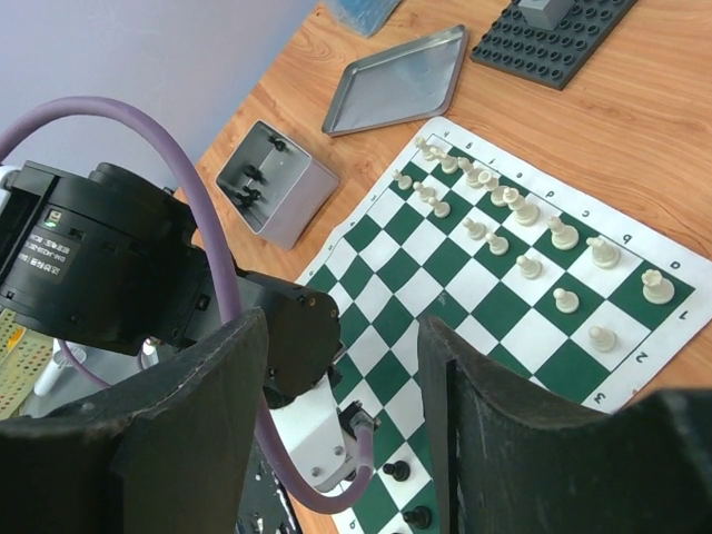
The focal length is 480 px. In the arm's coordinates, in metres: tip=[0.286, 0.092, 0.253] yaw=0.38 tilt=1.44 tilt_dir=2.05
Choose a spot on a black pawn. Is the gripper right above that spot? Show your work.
Black pawn: pixel (397, 470)
Where the gripper would land: (563, 440)
Gap right in the image ≈ -0.130 m
Gap up in the image ≈ -0.008 m
Image right, in the arm's axes = (cos(yaw), sin(yaw)) = (cos(0.38), sin(0.38)) = (0.929, 0.371)
Image up, in the arm's axes = (-sin(yaw), cos(yaw)) = (-0.371, 0.929)
Move = gap right × image right + gap up × image up = -0.130 × (0.929, 0.371) + (-0.008) × (-0.371, 0.929) = (-0.118, -0.056) m
Goal = tip + move = (0.286, 0.092) + (-0.118, -0.056) = (0.168, 0.036) m
Distance to move = √((-0.118)² + (-0.056)²) = 0.131 m
Lined up (within 0.02 m)? 0.131 ≥ 0.02, so no
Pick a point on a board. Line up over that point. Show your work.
Board: pixel (401, 267)
Where the gripper would land: (563, 440)
Gap right in the image ≈ -0.120 m
Gap up in the image ≈ 0.175 m
Image right, in the arm's axes = (cos(yaw), sin(yaw)) = (cos(0.38), sin(0.38)) = (0.929, 0.371)
Image up, in the arm's axes = (-sin(yaw), cos(yaw)) = (-0.371, 0.929)
Move = gap right × image right + gap up × image up = -0.120 × (0.929, 0.371) + 0.175 × (-0.371, 0.929) = (-0.176, 0.118) m
Goal = tip + move = (0.286, 0.092) + (-0.176, 0.118) = (0.110, 0.210) m
Distance to move = √((-0.176)² + 0.118²) = 0.212 m
Lined up before the move (within 0.02 m)? 0.212 ≥ 0.02, so no
